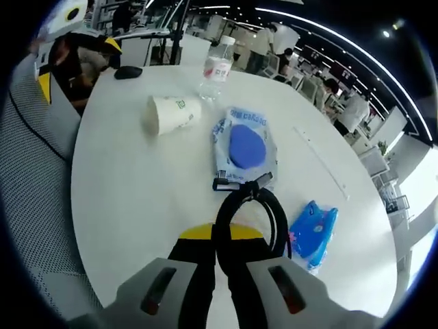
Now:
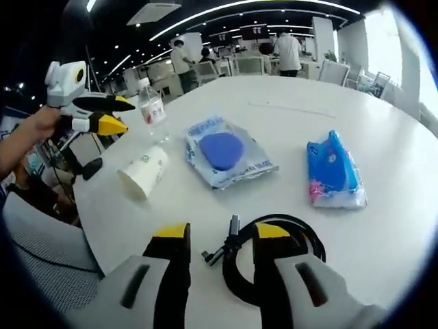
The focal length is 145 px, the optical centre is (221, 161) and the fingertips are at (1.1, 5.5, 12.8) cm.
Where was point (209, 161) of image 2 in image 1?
[230, 148]
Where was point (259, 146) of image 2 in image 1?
[276, 170]
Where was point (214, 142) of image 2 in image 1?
[245, 136]
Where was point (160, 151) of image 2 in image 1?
[197, 108]
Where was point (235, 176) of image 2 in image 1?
[241, 179]
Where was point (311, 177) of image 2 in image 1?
[291, 229]
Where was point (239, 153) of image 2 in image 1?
[258, 162]
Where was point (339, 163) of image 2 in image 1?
[320, 237]
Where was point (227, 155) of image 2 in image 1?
[247, 155]
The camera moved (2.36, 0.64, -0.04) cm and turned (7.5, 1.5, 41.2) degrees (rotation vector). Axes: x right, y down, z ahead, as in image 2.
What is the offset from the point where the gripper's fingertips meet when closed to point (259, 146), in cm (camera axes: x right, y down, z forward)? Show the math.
Match in image 1: (276, 170)
Lens distortion: too large to triangulate
Depth by eye ≈ 25.3 cm
Right of the camera ≈ 6.8 cm
Down from the camera ≈ -2.8 cm
Offset = (right, down, depth) − fingertips = (6.8, -2.8, 25.3) − (1.1, 5.5, 12.8) = (5.7, -8.3, 12.5) cm
Between the fingers? no
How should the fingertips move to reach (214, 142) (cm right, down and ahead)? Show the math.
Match in image 1: (245, 136)
Lens distortion: small
Corrected for the turn = (245, 136) rotated by (-7.5, -1.5, -41.2) degrees = (226, 146)
Parallax in x = 226 − 214 = 12 px
Pixels from centre = 226 − 221 = 5 px
Depth = (focal length × move right − pixels from centre × move ahead) ÷ parallax = (145 × 2.36 − 5 × (-0.04)) ÷ 12 = (342.2 − (-0.2)) ÷ 12 = 342.4 ÷ 12 = 28.5 cm
Right of the camera ≈ -1.3 cm
Down from the camera ≈ -3.9 cm
Offset = (right, down, depth) − fingertips = (-1.3, -3.9, 28.5) − (1.1, 5.5, 12.8) = (-2.4, -9.4, 15.7) cm
Between the fingers? no
